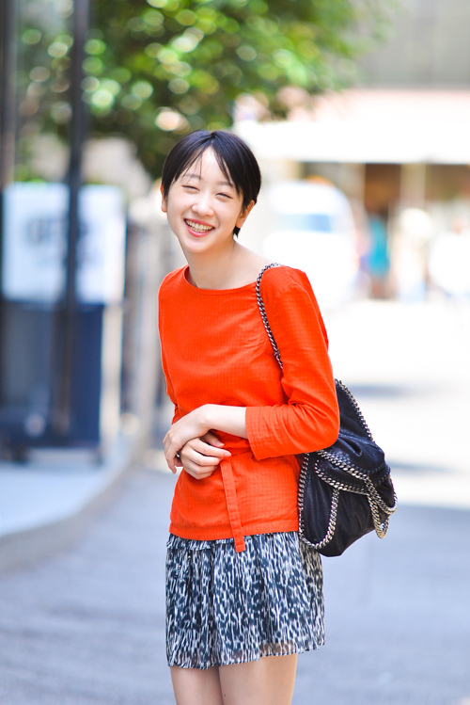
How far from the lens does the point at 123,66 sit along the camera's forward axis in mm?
12929

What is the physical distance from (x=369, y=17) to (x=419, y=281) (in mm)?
33189

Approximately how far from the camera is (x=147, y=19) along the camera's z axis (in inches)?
495

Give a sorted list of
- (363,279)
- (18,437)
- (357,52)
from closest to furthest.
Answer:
(18,437), (357,52), (363,279)

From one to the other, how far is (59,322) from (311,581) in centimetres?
818

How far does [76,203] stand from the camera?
11.5 m

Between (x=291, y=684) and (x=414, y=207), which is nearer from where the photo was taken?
(x=291, y=684)

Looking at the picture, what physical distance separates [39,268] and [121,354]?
227 cm

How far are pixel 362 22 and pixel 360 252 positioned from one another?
31828mm

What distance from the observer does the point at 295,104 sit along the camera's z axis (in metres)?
13.9

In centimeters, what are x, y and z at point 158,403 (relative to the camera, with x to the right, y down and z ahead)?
(-70, 47, 1624)

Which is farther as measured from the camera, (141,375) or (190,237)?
(141,375)

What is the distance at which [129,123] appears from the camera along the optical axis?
1340cm

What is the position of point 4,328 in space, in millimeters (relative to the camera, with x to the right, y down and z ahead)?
(-1587, -162, 12156)

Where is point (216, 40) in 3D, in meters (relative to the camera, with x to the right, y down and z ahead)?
(-0.13, -2.21, 12.54)

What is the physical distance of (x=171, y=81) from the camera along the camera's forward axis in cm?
1285

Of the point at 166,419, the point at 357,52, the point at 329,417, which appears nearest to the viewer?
the point at 329,417

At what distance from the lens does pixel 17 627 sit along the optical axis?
7382mm

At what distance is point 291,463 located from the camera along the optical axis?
149 inches

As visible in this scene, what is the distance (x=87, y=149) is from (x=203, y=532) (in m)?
9.89

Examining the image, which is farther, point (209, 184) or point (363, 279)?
point (363, 279)

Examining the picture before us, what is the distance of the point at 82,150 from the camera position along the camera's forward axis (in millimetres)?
11542

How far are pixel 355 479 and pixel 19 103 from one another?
29.9 feet
